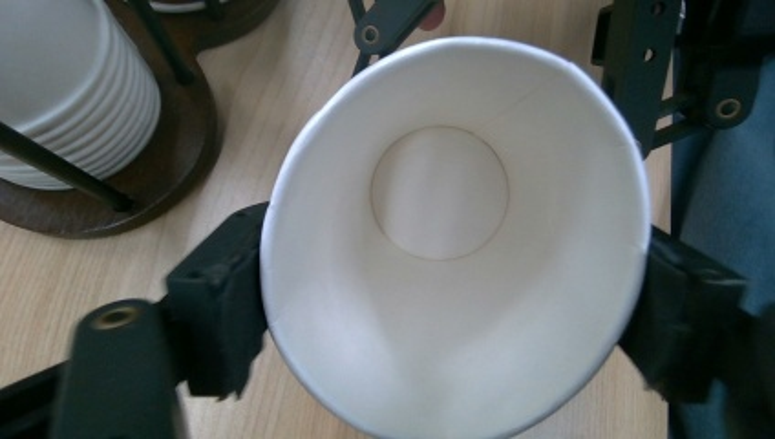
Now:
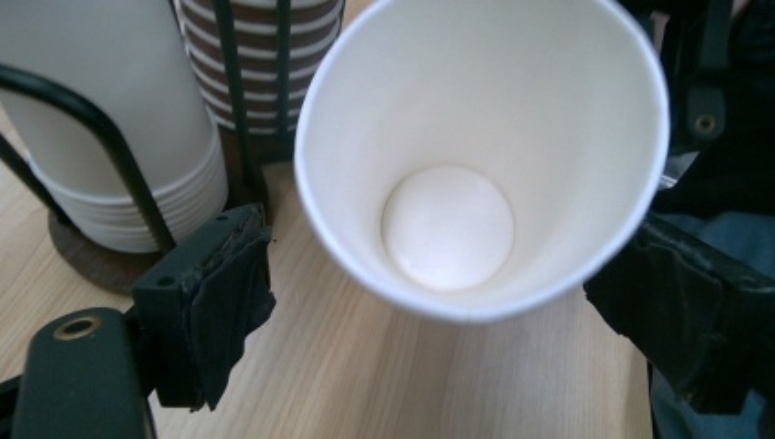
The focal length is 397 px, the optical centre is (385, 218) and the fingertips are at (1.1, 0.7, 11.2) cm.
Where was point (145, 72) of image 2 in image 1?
out of view
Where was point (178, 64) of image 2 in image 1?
out of view
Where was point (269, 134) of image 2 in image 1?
[194, 10]
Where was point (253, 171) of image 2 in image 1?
[185, 67]
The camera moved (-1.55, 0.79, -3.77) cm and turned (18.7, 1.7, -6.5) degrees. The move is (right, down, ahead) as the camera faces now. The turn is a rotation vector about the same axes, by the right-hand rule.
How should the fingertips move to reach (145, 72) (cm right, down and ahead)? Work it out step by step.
Same point in image 1: out of view, so can't triangulate
Depth by eye: about 13.4 cm
Right of the camera = (x - centre x) * depth / focal length = (145 - 385) * 13.4 / 397 = -8.1 cm
Down from the camera = (y - centre y) * depth / focal length = (72 - 218) * 13.4 / 397 = -4.9 cm
Offset = (right, down, depth) - fingertips = (-8.1, -4.9, 13.4) - (1.1, 0.7, 11.2) = (-9.2, -5.6, 2.2) cm
Would the fingertips close on that exact spot? no
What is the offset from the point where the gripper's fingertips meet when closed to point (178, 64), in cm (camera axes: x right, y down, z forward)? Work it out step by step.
Same point in image 1: out of view, so can't triangulate
Depth by eye: about 14.8 cm
Right of the camera = (x - centre x) * depth / focal length = (178 - 385) * 14.8 / 397 = -7.7 cm
Down from the camera = (y - centre y) * depth / focal length = (64 - 218) * 14.8 / 397 = -5.7 cm
Offset = (right, down, depth) - fingertips = (-7.7, -5.7, 14.8) - (1.1, 0.7, 11.2) = (-8.8, -6.4, 3.6) cm
Would the fingertips close on that exact spot? no
